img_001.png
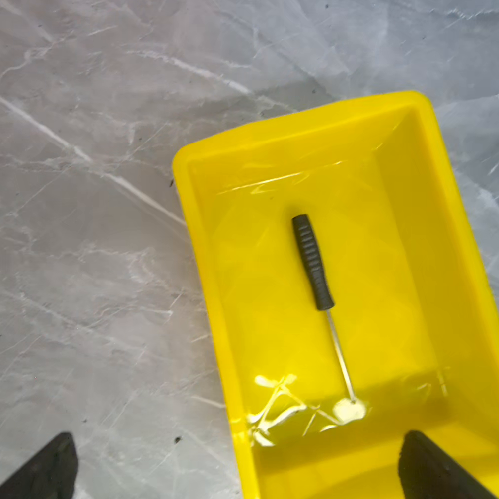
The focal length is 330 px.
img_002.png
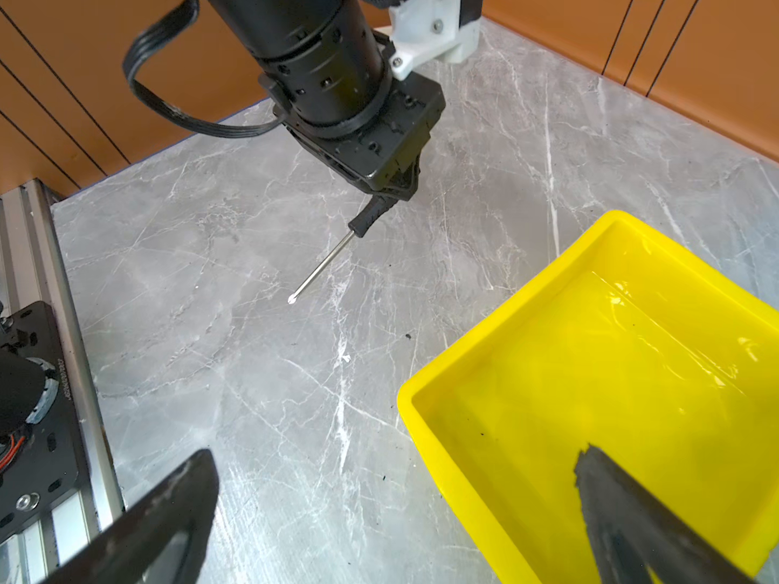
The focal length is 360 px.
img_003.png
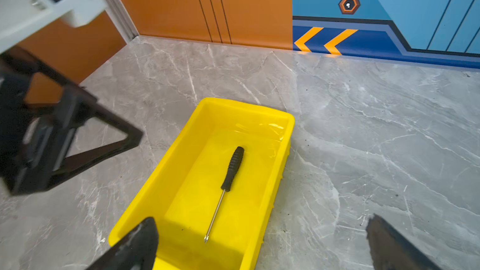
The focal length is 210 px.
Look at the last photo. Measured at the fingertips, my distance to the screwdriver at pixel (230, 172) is 27 cm.
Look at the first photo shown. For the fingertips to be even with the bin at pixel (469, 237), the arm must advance 13 cm.
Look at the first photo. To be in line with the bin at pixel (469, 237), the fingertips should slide 15 cm to the right.
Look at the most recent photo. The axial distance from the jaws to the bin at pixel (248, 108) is 27 cm.
